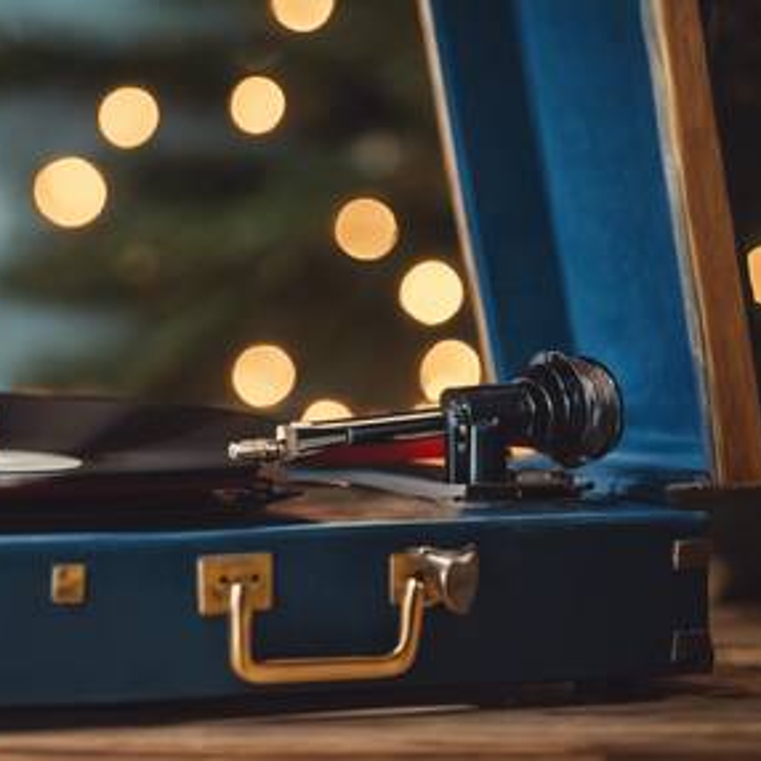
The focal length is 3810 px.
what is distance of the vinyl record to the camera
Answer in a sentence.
Along the camera's viewing axis, the vinyl record is 1.59 m out.
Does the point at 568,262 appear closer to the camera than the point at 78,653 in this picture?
no
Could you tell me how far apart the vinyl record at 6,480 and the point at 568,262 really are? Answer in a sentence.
Taking depth into account, the vinyl record at 6,480 and the point at 568,262 are 0.44 m apart.
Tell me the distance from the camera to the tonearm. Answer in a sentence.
Along the camera's viewing axis, the tonearm is 1.73 m out.
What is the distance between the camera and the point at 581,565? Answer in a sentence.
The point at 581,565 lies at roughly 1.67 m from the camera.
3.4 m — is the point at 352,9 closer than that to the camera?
yes
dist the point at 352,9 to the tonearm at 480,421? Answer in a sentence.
The tonearm at 480,421 lies at a distance from the point at 352,9 of about 0.97 m.
